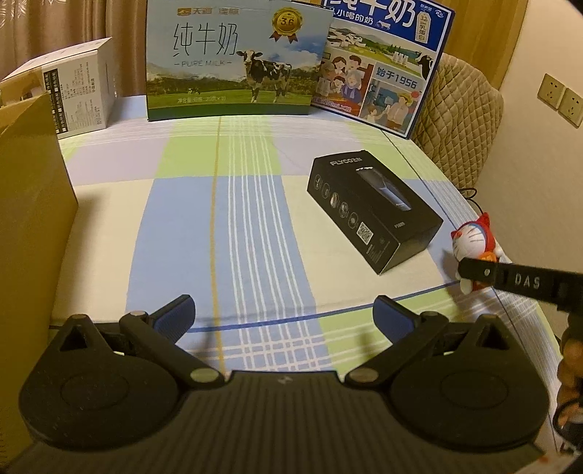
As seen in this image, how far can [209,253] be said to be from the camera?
22.1 centimetres

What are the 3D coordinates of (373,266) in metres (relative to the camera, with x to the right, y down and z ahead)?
(0.081, 0.032, 0.237)

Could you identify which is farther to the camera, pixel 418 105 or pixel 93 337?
pixel 418 105

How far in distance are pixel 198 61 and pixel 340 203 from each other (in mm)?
284

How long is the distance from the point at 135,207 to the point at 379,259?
0.237m

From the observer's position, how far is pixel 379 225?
0.740ft

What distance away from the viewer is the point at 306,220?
268 millimetres

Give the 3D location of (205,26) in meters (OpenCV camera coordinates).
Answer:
(-0.108, -0.279, 0.281)

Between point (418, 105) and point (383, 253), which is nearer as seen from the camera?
point (383, 253)

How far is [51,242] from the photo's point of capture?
162 mm

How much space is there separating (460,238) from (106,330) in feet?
0.876

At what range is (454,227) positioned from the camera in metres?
0.307

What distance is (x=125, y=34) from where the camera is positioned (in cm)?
83.2

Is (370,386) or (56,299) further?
(56,299)

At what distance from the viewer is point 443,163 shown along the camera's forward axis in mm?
656

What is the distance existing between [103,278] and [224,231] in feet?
0.380

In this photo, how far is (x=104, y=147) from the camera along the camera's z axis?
30.0cm

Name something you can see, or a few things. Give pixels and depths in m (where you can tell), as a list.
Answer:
- white box [73, 87]: 0.256 m
- brown cardboard box [28, 218]
